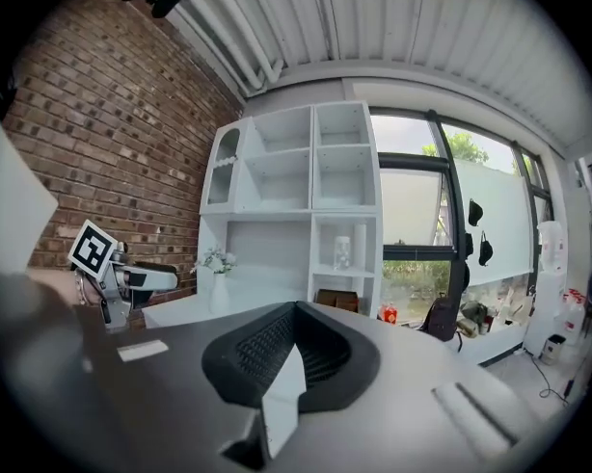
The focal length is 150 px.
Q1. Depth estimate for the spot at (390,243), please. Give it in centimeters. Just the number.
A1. 116.4

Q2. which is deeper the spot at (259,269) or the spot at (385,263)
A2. spot at (385,263)

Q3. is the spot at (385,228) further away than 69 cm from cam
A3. Yes.

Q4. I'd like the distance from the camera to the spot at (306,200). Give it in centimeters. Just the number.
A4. 89.8

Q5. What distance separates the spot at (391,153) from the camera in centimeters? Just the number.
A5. 107.5

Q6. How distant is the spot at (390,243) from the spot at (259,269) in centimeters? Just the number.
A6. 112.9

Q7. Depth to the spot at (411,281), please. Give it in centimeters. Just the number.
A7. 110.4

